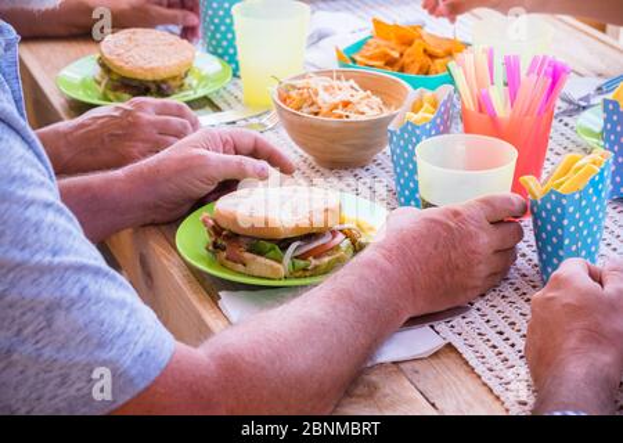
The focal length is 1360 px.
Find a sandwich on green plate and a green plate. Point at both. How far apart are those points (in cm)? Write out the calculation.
Sandwich on green plate: pixel (281, 233), depth: about 119.6 cm
Green plate: pixel (209, 263), depth: about 122.5 cm
Offset in the image plane: about 7.1 cm
Depth offset = 122.5 - 119.6 = 2.9 cm
Total distance = sqrt(offset in the image plane^2 + depth offset^2) = sqrt(7.1^2 + 2.9^2) = 7.7 cm
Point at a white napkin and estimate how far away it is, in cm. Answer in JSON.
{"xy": [280, 296], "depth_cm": 119.3}
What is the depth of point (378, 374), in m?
1.100
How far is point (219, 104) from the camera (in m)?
1.648
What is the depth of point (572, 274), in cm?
110.6
